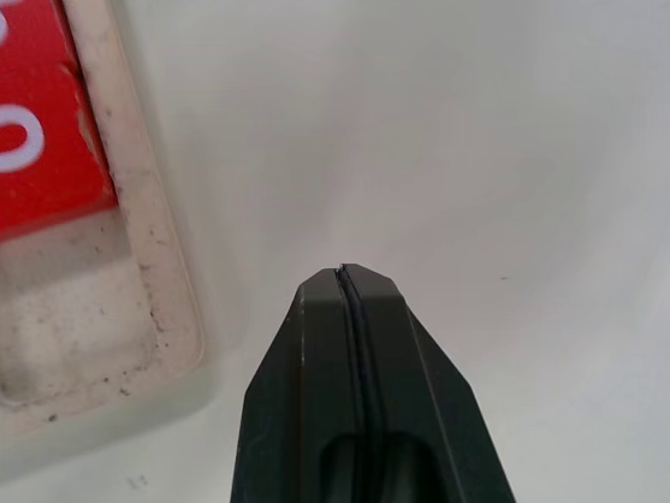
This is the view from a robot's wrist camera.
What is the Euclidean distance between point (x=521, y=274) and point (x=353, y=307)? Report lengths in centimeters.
Just about 6.7 centimeters.

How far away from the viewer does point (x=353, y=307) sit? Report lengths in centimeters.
7.6 centimeters or so.

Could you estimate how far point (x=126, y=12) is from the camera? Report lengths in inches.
That's 4.4 inches.

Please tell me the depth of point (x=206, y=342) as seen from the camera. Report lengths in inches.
4.2 inches or so.

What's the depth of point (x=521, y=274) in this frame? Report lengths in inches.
The depth is 4.9 inches.

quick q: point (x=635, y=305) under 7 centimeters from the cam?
No

